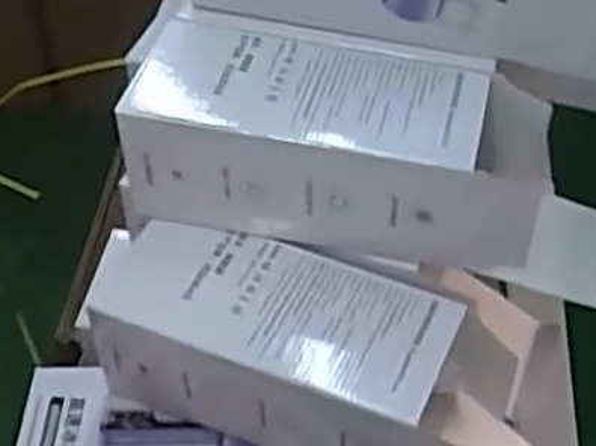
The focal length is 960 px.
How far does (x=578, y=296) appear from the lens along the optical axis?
1.487ft

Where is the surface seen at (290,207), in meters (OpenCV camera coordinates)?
(-0.003, -0.007, 0.453)

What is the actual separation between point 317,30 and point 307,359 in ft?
0.528

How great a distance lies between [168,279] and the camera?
46.3cm

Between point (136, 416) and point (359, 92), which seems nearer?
point (359, 92)

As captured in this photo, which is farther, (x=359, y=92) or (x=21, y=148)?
(x=21, y=148)

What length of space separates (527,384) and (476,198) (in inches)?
7.00

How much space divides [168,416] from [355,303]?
0.390 ft

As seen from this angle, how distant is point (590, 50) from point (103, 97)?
4.507 feet

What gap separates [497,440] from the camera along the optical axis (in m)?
0.488

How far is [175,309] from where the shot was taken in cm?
45.0

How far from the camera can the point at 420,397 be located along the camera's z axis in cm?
41.0

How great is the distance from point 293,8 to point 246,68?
0.133ft

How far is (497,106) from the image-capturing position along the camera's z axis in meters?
0.452

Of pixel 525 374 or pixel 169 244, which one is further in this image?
pixel 525 374

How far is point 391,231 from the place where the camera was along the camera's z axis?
0.447 metres

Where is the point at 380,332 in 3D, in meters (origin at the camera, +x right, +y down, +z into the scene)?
(0.037, 0.049, 0.434)

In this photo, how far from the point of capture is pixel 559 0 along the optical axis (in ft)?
1.370

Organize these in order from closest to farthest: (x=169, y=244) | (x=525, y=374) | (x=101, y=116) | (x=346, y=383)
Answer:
1. (x=346, y=383)
2. (x=169, y=244)
3. (x=525, y=374)
4. (x=101, y=116)

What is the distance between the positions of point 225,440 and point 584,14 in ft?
0.869

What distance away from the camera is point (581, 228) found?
18.88 inches

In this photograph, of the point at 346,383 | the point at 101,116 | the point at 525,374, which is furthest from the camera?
the point at 101,116

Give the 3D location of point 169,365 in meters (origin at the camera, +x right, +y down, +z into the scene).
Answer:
(-0.059, 0.066, 0.458)
